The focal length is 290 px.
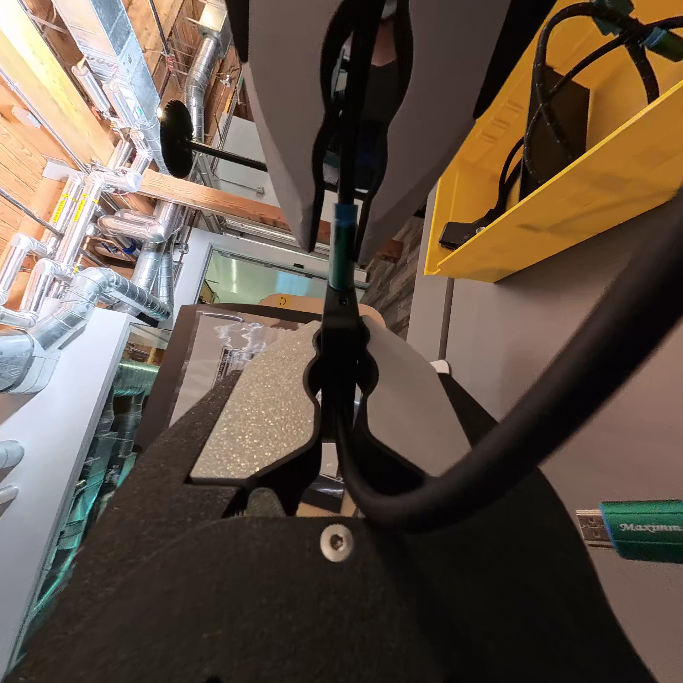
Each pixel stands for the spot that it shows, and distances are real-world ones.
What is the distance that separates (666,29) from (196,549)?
1.393ft

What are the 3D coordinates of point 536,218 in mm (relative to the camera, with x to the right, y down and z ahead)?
(178, -112, 262)

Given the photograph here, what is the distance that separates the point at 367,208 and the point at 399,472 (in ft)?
0.270

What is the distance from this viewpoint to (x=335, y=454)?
1.379 feet

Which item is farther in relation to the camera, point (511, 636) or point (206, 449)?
point (206, 449)

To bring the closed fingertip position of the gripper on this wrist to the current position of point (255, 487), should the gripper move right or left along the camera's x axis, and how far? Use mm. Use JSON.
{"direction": "left", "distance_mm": 17}

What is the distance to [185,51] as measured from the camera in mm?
3959

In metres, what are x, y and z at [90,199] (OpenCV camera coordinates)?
(-2.104, -1.189, 2.398)

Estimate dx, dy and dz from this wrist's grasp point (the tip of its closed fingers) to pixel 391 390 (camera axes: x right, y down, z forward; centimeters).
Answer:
(1.7, 2.3, -5.7)

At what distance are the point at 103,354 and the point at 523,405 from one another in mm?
3165

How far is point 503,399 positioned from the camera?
13.71 inches

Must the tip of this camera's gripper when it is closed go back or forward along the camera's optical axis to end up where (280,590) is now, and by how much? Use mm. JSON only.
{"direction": "back", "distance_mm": 100}

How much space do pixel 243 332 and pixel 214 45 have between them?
5.018 meters

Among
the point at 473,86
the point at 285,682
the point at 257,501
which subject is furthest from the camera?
the point at 473,86

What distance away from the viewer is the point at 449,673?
0.037 m

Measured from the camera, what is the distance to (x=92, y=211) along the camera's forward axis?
95.52 inches

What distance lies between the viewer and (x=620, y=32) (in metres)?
0.233

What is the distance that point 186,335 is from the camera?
56.3 centimetres

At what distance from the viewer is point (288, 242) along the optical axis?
4833 mm

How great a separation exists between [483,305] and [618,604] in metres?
0.329

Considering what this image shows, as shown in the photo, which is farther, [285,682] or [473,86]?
[473,86]

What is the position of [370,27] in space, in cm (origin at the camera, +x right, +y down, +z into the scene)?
(0.9, -9.2, 8.4)

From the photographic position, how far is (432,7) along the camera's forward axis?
7.3 cm

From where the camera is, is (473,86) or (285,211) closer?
(473,86)

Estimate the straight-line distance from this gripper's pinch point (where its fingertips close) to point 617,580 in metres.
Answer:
0.275

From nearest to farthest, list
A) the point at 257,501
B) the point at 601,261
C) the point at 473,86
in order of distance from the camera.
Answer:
the point at 257,501, the point at 473,86, the point at 601,261

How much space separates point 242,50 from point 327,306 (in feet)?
0.250
